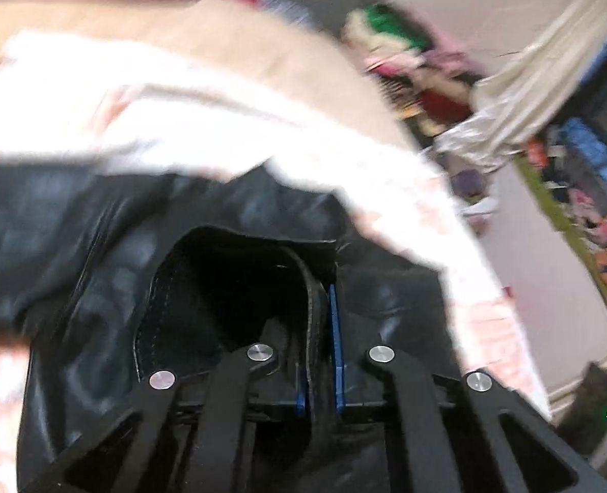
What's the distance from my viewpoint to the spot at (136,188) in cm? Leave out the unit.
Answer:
25.6
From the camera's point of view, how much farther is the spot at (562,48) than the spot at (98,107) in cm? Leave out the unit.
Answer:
82.9
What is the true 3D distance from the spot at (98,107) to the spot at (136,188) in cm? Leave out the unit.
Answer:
14.6
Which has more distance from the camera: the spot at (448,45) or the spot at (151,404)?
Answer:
spot at (448,45)
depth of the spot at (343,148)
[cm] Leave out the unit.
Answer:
61.0
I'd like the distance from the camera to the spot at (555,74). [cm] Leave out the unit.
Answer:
119.9
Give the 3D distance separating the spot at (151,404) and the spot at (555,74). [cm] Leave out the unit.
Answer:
217.1
